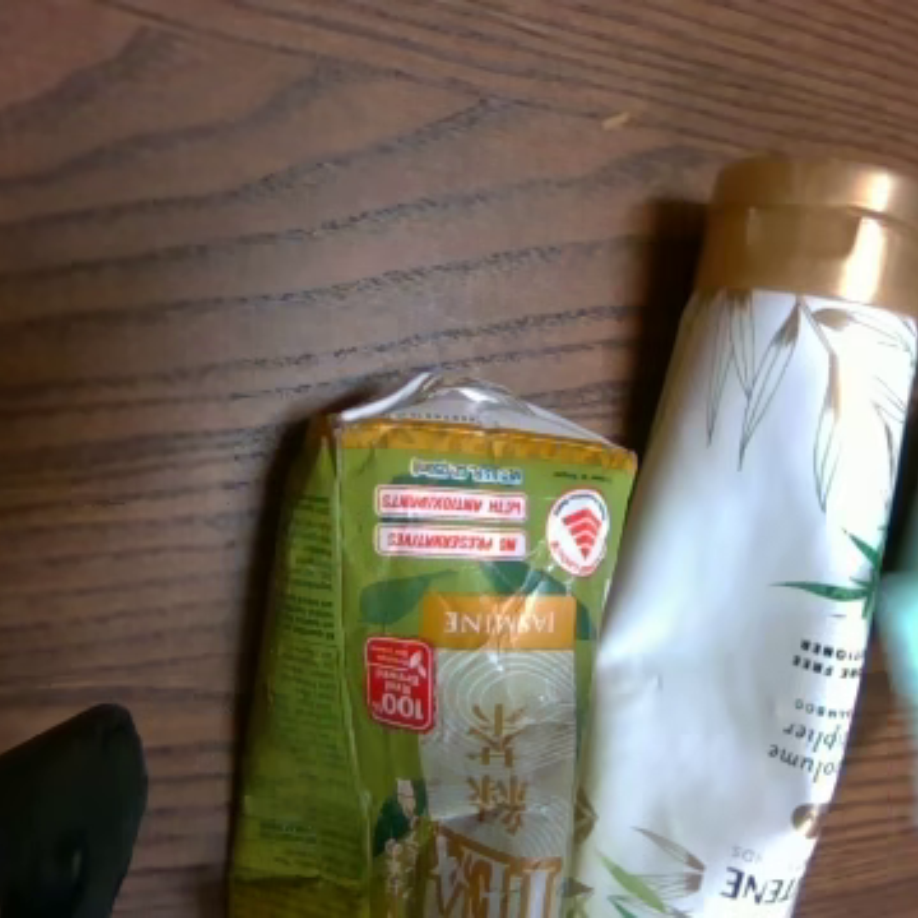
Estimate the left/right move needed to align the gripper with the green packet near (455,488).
Probably 1.7cm to the left.
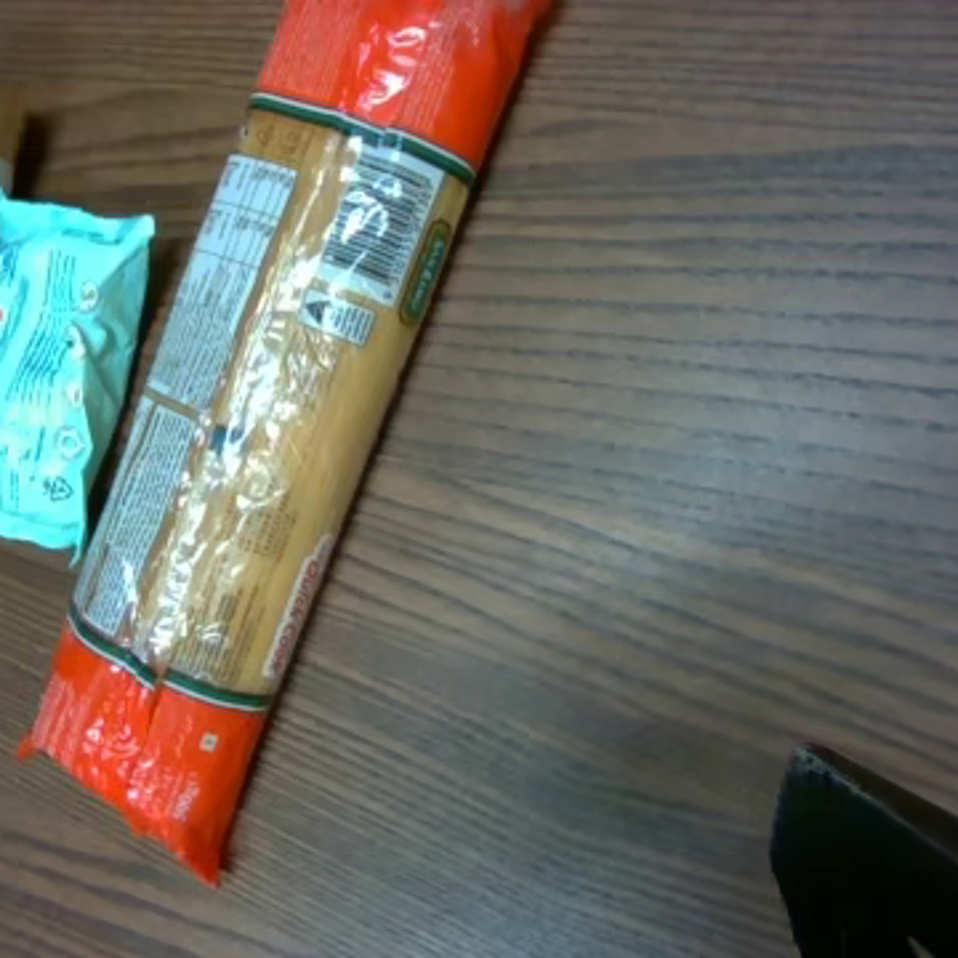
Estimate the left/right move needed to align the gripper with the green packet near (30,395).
Probably 12.0cm to the left.
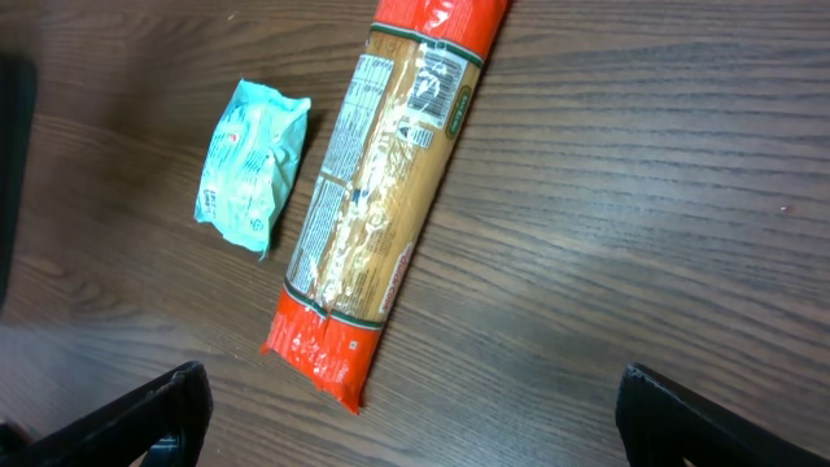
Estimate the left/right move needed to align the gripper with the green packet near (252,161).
Probably 12.2cm to the left.
